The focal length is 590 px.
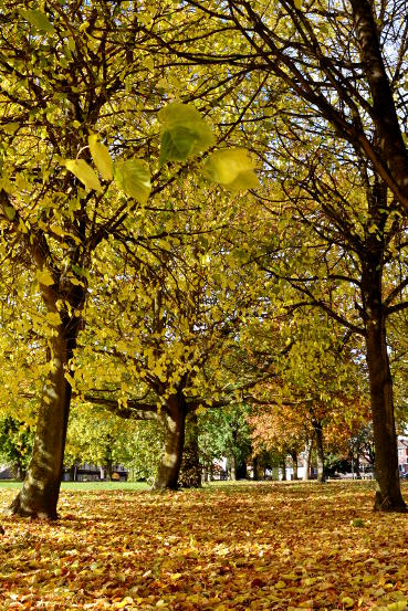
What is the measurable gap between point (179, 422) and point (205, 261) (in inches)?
435

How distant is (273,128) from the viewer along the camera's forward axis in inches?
298

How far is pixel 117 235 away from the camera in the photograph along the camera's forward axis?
795 cm

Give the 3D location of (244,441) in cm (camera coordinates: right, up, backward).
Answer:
(285, -944, -4120)

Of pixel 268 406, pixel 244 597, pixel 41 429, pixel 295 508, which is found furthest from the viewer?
pixel 268 406

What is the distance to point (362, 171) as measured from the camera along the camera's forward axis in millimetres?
9860

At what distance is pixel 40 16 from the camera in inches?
129

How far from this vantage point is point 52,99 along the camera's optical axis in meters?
5.93

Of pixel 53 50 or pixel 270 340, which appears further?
pixel 270 340

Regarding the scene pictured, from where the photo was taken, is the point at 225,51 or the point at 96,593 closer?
the point at 96,593

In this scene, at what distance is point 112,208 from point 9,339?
2.79 meters

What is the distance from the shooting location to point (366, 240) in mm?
10007

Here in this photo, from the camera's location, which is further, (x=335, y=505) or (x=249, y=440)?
(x=249, y=440)

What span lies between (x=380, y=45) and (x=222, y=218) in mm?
4622

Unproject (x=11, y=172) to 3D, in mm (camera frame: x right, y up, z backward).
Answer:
(-1870, 1292, -5831)

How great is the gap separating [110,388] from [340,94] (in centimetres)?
1360

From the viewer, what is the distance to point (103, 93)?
6.88 meters

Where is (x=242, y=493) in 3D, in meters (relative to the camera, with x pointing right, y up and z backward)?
(1.15, -5.54, -17.50)

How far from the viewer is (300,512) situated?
36.9ft

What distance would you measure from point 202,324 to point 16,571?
10.5m

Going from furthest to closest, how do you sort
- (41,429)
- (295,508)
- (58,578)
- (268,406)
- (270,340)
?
(268,406)
(270,340)
(295,508)
(41,429)
(58,578)

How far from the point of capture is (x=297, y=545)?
7.00 m

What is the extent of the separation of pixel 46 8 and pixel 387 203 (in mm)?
6630
